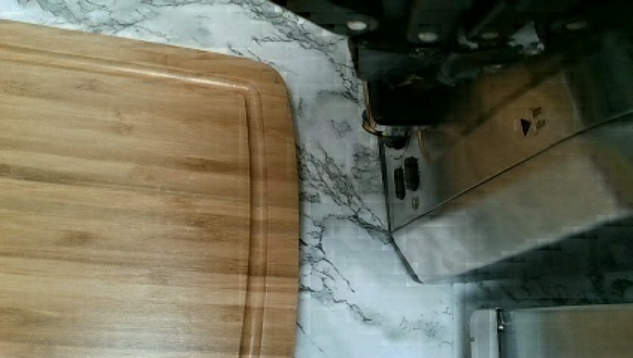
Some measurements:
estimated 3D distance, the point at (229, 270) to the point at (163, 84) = 4.2 inches.
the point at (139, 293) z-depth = 8.6 inches.
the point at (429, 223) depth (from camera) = 8.1 inches.
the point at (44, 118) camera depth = 9.2 inches.
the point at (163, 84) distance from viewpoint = 10.0 inches.
